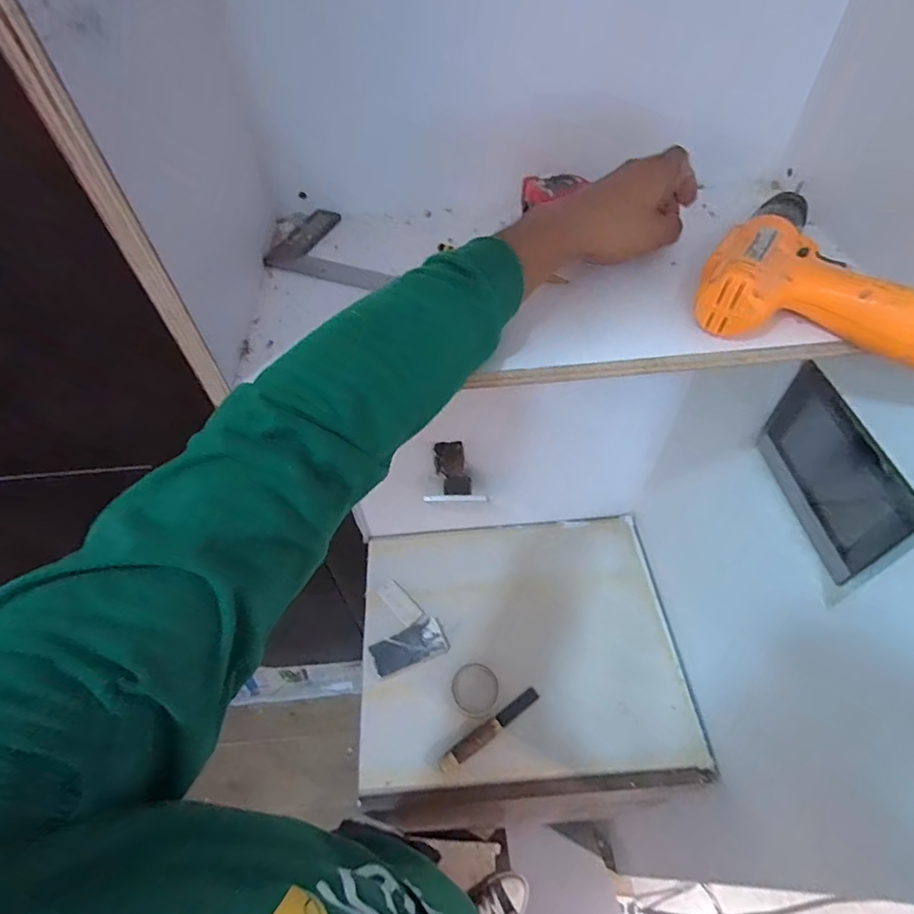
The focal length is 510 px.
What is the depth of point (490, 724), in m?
0.86
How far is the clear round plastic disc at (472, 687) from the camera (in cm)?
90.4
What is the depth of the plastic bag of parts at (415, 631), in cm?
97.3
